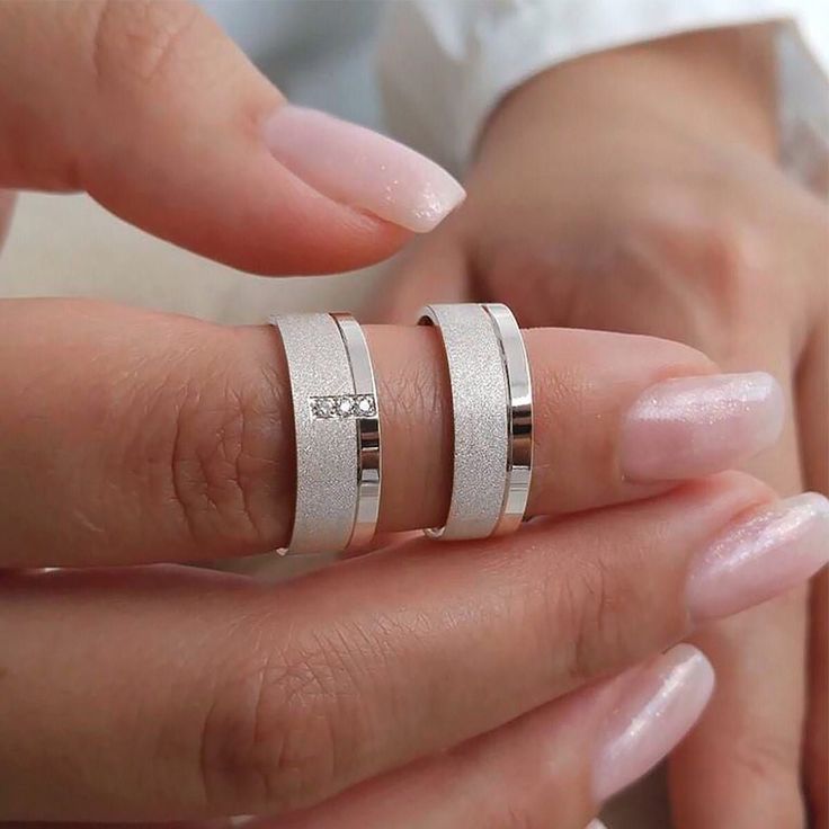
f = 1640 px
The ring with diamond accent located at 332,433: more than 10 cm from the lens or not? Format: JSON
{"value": true}
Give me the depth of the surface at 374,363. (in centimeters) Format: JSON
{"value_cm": 14.2}
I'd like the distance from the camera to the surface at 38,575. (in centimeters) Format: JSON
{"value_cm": 15.2}
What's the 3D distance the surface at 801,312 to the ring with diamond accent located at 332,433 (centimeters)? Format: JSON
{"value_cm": 8.9}
